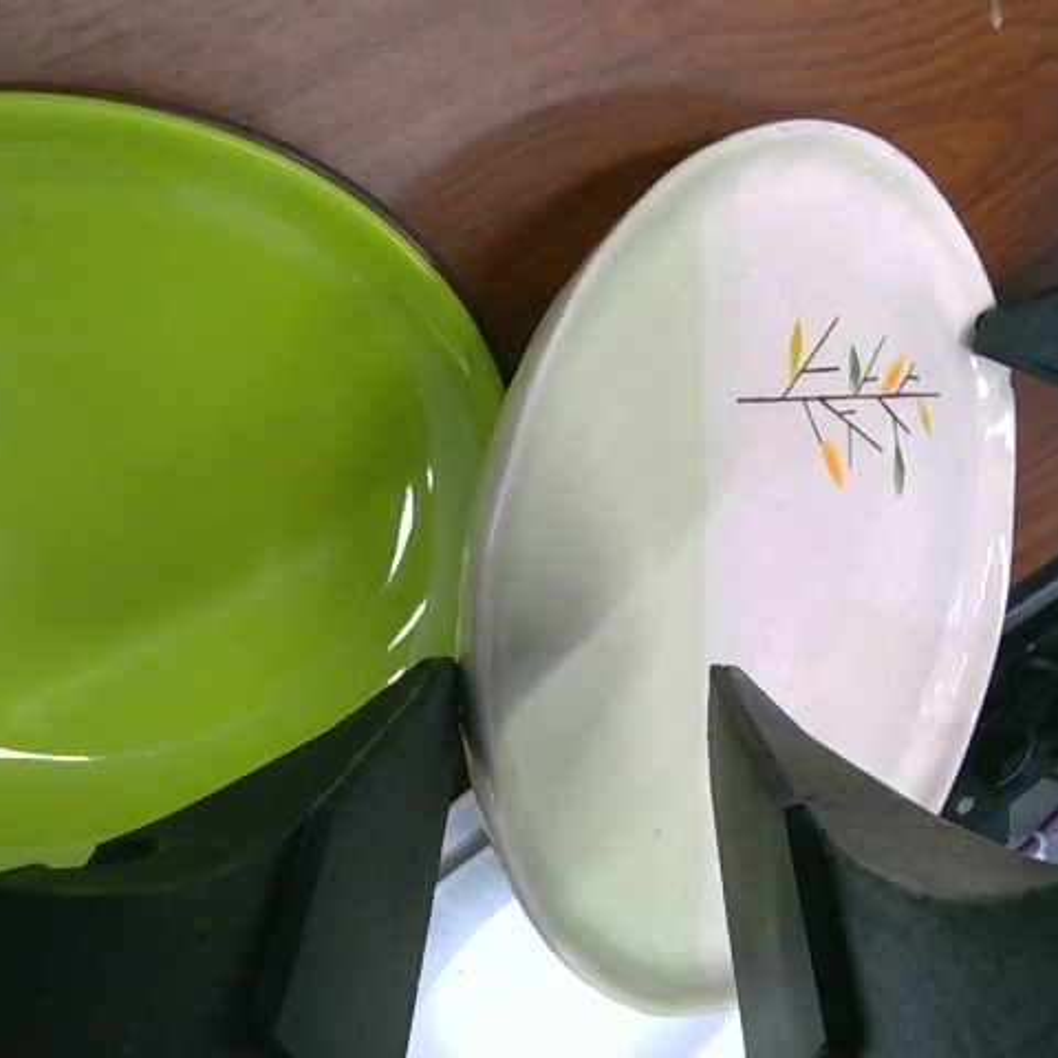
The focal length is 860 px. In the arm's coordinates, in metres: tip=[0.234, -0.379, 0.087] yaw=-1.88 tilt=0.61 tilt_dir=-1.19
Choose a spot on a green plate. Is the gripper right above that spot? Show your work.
Green plate: pixel (208, 395)
Going straight down, the gripper lands at: (565, 655)
Gap right in the picture: about -0.046 m
Gap up in the picture: about 0.039 m
Picture right, in the arm's axes = (cos(yaw), sin(yaw)) = (cos(-1.88), sin(-1.88)) = (-0.304, -0.953)
Picture up, in the arm's axes = (-sin(yaw), cos(yaw)) = (0.953, -0.304)
Move = gap right * picture right + gap up * picture up = -0.046 * (-0.304, -0.953) + 0.039 * (0.953, -0.304) = (0.051, 0.032) m
New position = tip + move = (0.234, -0.379) + (0.051, 0.032) = (0.285, -0.347) m
Distance to move = sqrt(0.051^2 + 0.032^2) = 0.060 m
Lined up (within 0.02 m)? 0.060 >= 0.02, so no
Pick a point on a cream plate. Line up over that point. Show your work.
Cream plate: pixel (752, 457)
Going straight down, the gripper lands at: (565, 655)
Gap right in the picture: about 0.057 m
Gap up in the picture: about 0.020 m
Picture right, in the arm's axes = (cos(yaw), sin(yaw)) = (cos(-1.88), sin(-1.88)) = (-0.304, -0.953)
Picture up, in the arm's axes = (-sin(yaw), cos(yaw)) = (0.953, -0.304)
Move = gap right * picture right + gap up * picture up = 0.057 * (-0.304, -0.953) + 0.020 * (0.953, -0.304) = (0.002, -0.060) m
New position = tip + move = (0.234, -0.379) + (0.002, -0.060) = (0.236, -0.439) m
Distance to move = sqrt(0.002^2 + (-0.060)^2) = 0.060 m
Lined up to begin with (within 0.02 m)? 0.060 >= 0.02, so no
